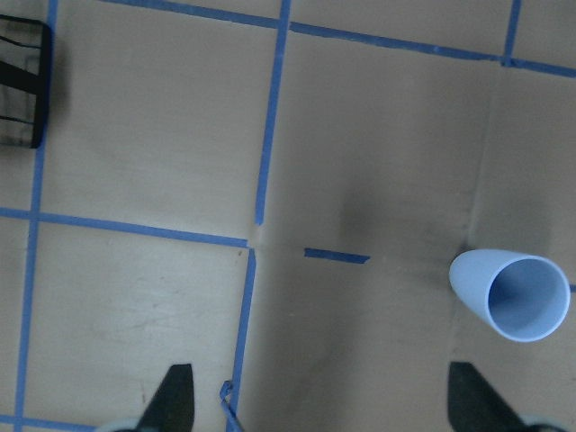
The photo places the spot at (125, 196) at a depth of 451 millimeters.
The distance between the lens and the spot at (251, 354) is 472 millimeters.
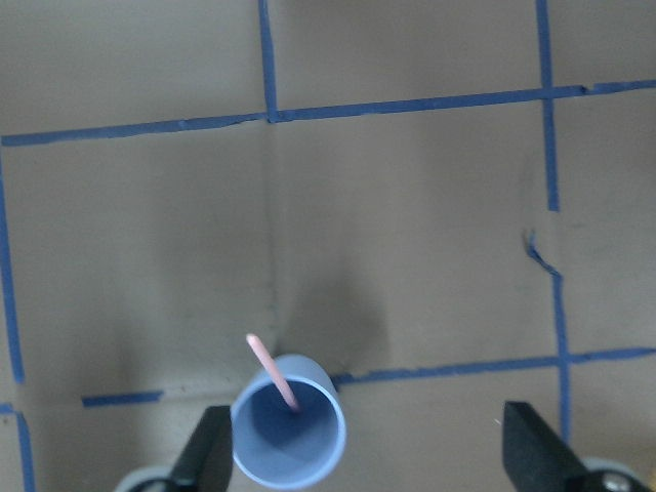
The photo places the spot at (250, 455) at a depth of 335 millimeters.
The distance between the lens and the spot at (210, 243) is 416 millimeters.
